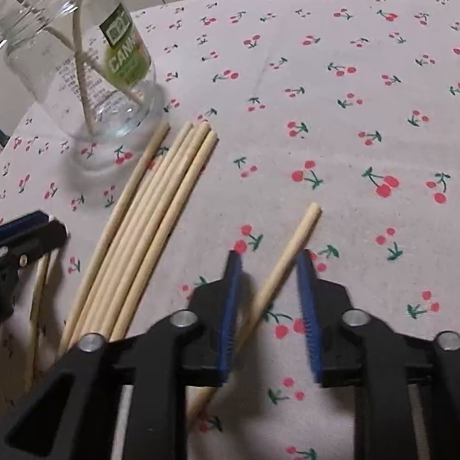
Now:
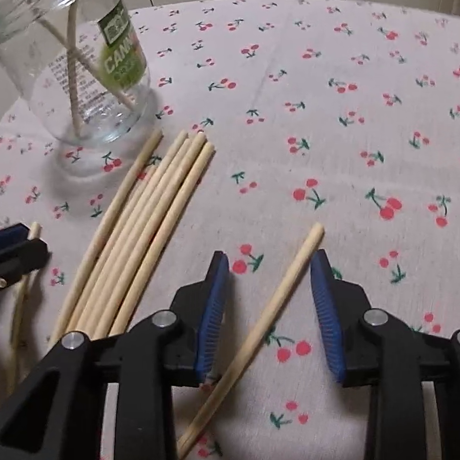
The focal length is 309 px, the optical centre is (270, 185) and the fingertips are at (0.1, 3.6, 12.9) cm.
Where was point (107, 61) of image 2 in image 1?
[111, 61]
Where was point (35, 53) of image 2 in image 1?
[48, 57]
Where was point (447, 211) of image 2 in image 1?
[446, 188]
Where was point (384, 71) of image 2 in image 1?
[383, 53]
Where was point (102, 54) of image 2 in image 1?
[106, 55]
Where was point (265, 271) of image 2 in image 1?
[264, 250]
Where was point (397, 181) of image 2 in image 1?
[395, 159]
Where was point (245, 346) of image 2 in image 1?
[244, 322]
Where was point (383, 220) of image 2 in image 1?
[380, 198]
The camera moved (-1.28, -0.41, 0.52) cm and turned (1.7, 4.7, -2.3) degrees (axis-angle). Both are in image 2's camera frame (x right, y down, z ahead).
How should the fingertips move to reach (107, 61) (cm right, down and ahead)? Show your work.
Match in image 1: (111, 61)
Lens distortion: significant, but it mostly cancels in the depth
Corrected for the turn = (111, 61) rotated by (-1.7, -4.7, 2.3) degrees = (85, 59)
Disparity in x = 85 - 107 = -22 px
Pixels from centre = 85 - 270 = -185 px
Depth = (focal length * move right - pixels from centre * move ahead) / disparity = (309 * (-1.28) - (-185) * 0.52) / (-22) = (-395.52 - (-96.2)) / (-22) = -299.32 / (-22) = 13.6 cm
Right of the camera ~ -8.6 cm
Down from the camera ~ -6.5 cm
Offset = (right, down, depth) - fingertips = (-8.6, -6.5, 13.6) - (0.1, 3.6, 12.9) = (-8.7, -10.1, 0.7) cm
Would closing now pinch that exact spot? no
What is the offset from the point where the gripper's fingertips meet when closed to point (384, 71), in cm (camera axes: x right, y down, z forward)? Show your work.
Match in image 1: (383, 53)
Lens distortion: too large to triangulate
Depth by eye ~ 18.9 cm
Right of the camera ~ 7.7 cm
Down from the camera ~ -7.7 cm
Offset = (right, down, depth) - fingertips = (7.7, -7.7, 18.9) - (0.1, 3.6, 12.9) = (7.6, -11.3, 6.0) cm
Would closing now pinch that exact spot? no
